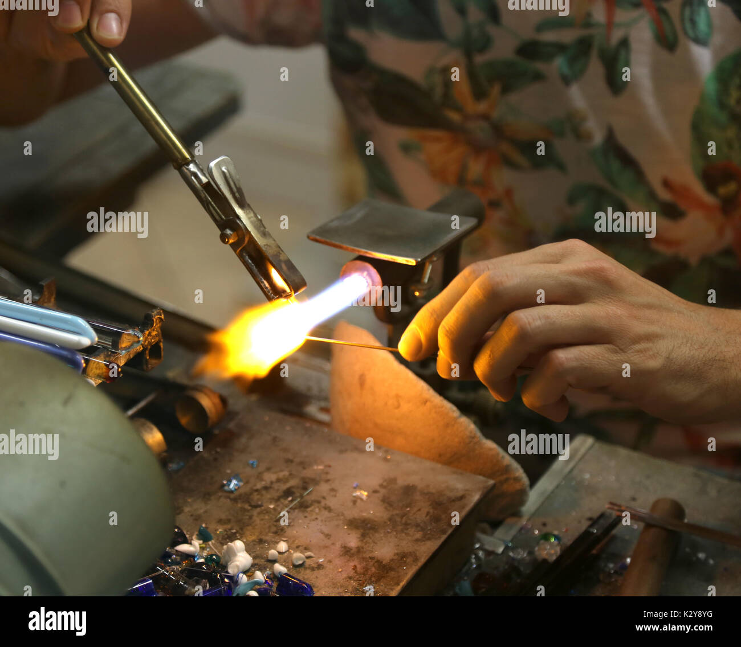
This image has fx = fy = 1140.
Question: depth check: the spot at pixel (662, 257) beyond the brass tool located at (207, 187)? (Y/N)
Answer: Y

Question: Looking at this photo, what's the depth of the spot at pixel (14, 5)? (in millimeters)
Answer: 631 mm

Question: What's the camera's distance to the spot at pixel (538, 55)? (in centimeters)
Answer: 74.1 cm

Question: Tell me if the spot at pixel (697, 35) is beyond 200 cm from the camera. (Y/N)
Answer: N

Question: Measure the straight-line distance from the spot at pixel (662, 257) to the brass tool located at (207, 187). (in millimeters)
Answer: 365 mm

